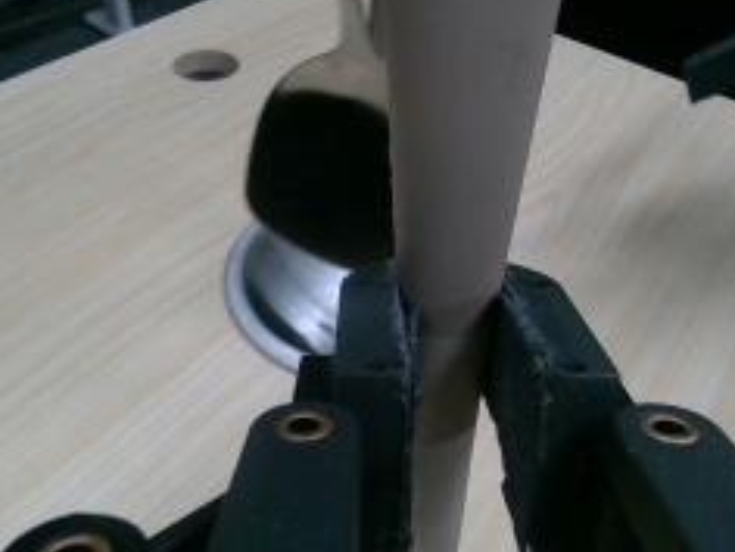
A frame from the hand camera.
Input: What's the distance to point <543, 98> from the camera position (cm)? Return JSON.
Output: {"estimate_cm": 51.9}
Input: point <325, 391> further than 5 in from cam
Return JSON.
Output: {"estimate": false}
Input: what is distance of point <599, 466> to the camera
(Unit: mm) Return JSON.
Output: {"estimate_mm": 75}
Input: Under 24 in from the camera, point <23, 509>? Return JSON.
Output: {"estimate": true}
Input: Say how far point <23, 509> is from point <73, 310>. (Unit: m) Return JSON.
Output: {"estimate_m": 0.106}
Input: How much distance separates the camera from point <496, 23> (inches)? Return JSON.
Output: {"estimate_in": 2.4}
